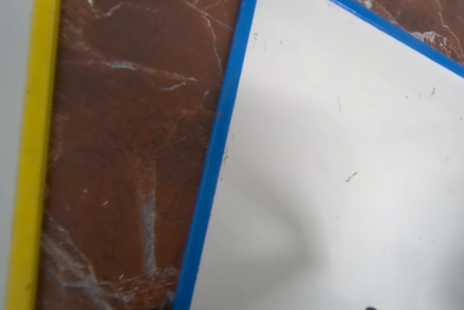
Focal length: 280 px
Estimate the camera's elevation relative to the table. It's 0.106 m up.
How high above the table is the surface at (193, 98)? It's 0.000 m up.
